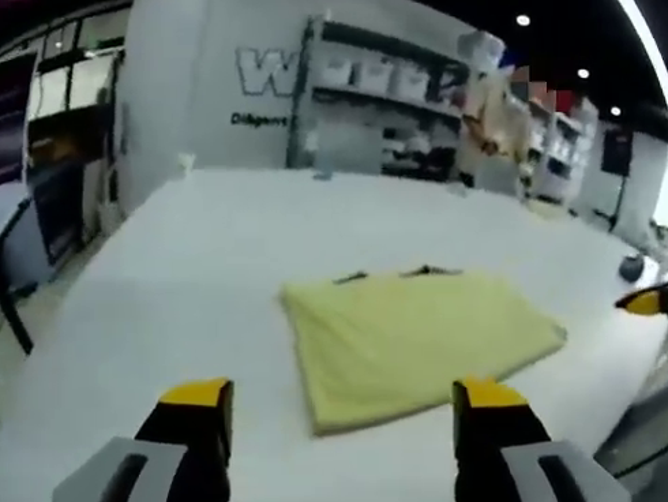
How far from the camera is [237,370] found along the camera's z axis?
0.414 feet

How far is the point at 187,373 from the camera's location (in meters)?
0.117

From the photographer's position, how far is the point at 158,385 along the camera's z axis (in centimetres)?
10.8

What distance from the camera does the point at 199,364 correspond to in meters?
0.122
